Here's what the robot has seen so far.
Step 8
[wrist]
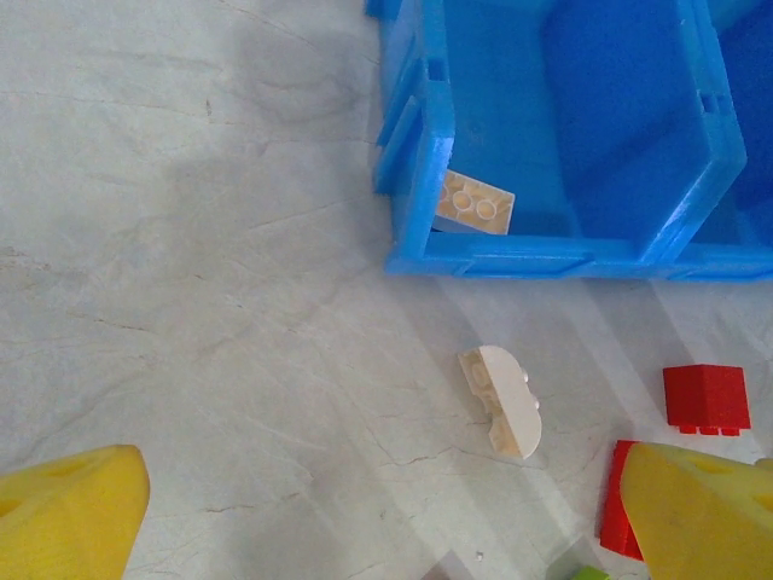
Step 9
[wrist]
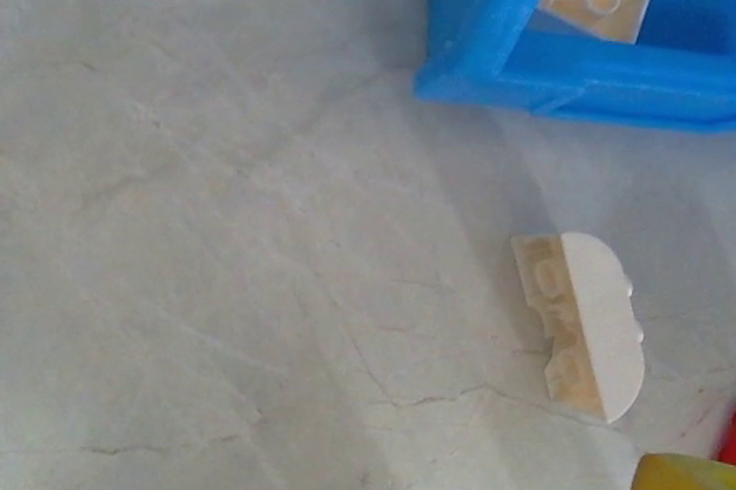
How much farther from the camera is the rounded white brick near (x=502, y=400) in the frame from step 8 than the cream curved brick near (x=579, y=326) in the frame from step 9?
4.6 cm
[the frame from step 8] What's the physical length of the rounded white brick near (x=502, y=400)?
around 6.3 cm
